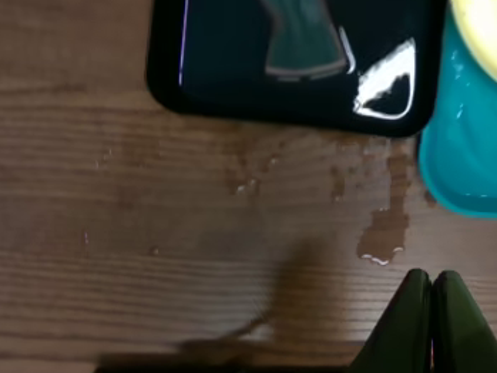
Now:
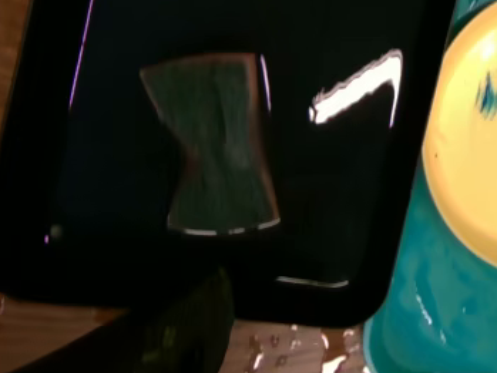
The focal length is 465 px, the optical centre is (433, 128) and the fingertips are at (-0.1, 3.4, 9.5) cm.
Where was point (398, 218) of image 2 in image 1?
[438, 55]
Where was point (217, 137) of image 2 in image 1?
out of view
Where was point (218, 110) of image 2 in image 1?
out of view
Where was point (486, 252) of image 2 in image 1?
out of view
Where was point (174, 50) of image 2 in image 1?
out of view
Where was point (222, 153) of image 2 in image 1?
[300, 11]
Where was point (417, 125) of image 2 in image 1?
out of view
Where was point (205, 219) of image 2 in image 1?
[292, 62]
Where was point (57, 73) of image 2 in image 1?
out of view
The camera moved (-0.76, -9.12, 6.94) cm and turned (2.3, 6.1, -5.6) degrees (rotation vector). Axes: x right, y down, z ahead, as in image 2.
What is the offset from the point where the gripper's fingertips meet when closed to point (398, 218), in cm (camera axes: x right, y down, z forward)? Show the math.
Same point in image 1: (438, 55)
Lens distortion: small
With the camera's turn undone = (438, 55) rotated by (-2.3, -6.1, 5.6) degrees = (395, 72)
Disparity in y = 72 - 218 = -146 px
Pixels from centre = 72 - 128 = -56 px
Depth = (focal length * move down - pixels from centre * move ahead) / disparity = (465 * (-9.12) - (-56) * 6.94) / (-146) = (-4240.8 - (-388.64)) / (-146) = -3852.16 / (-146) = 26.4 cm
Right of the camera = (x - centre x) * depth / focal length = (398 - 433) * 26.4 / 465 = -2.0 cm
Down from the camera = (y - centre y) * depth / focal length = (218 - 128) * 26.4 / 465 = 5.1 cm
Offset = (right, down, depth) - fingertips = (-2.0, 5.1, 26.4) - (-0.1, 3.4, 9.5) = (-1.9, 1.7, 16.9) cm
Would the fingertips close on that exact spot? no
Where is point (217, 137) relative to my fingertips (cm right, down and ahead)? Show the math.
Same point in image 1: out of view, so can't triangulate
Depth ~ 23.5 cm
Right of the camera = (x - centre x) * depth / focal length = (217 - 433) * 23.5 / 465 = -10.9 cm
Down from the camera = (y - centre y) * depth / focal length = (137 - 128) * 23.5 / 465 = 0.5 cm
Offset = (right, down, depth) - fingertips = (-10.9, 0.5, 23.5) - (-0.1, 3.4, 9.5) = (-10.8, -2.9, 14.0) cm
Would the fingertips close on that exact spot? no
